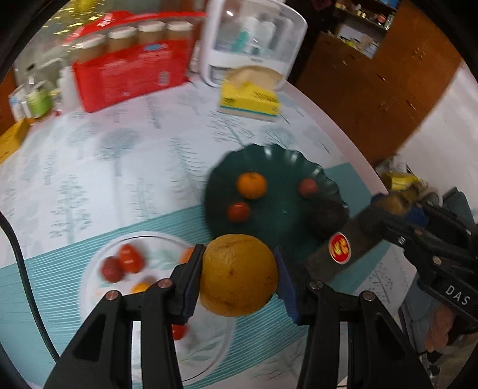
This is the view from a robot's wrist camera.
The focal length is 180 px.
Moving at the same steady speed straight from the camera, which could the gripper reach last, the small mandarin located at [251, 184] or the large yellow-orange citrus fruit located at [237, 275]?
the small mandarin
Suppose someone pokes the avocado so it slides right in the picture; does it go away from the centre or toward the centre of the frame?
away from the centre
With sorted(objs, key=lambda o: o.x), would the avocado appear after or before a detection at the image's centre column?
after
